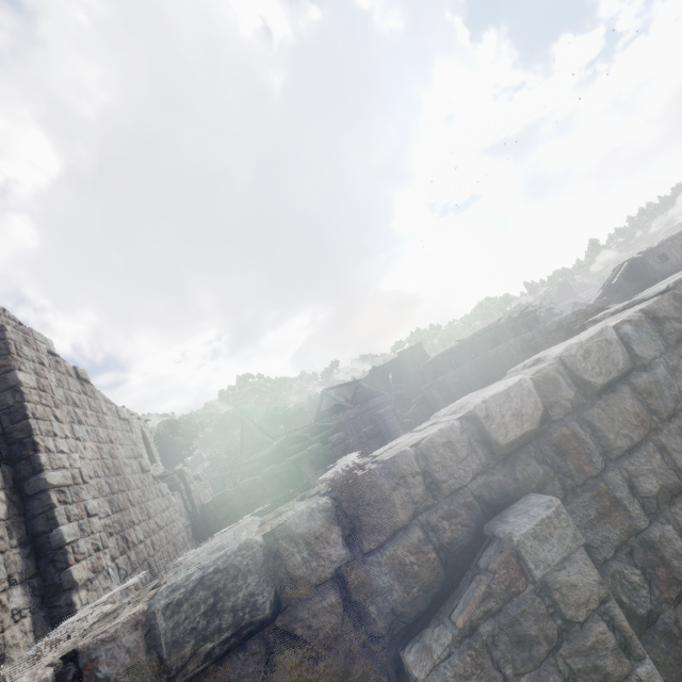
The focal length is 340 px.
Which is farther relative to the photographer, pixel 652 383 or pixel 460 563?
pixel 652 383

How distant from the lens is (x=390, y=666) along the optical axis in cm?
203

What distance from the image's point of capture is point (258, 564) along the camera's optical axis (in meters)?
2.04

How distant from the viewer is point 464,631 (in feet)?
6.18

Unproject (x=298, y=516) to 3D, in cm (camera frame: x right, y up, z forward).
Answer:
(-27, -114, 221)

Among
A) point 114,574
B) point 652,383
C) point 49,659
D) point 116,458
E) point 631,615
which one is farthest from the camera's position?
point 116,458

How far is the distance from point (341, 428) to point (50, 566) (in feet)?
88.6

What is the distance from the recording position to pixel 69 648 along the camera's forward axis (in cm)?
187

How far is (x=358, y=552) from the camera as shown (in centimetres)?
221

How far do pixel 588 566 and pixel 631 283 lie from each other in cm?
4831

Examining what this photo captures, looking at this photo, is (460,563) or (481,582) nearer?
(481,582)

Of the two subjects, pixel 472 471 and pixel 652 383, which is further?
pixel 652 383

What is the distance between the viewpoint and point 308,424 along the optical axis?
36906mm

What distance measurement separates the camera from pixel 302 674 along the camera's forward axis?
1.94 m

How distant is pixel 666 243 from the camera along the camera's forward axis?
35.5 metres

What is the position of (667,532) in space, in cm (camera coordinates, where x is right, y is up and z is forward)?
(251, -147, 262)

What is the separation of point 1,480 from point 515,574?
7444 millimetres

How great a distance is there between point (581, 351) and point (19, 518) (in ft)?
27.0

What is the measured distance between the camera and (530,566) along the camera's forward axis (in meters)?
2.04

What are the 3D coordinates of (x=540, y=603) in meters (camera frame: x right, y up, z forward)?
(1.17, -1.54, 2.00)

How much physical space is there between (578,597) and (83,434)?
10.3 m

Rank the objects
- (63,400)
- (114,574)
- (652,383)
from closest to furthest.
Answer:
(652,383)
(114,574)
(63,400)

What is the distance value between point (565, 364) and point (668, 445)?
1066 mm
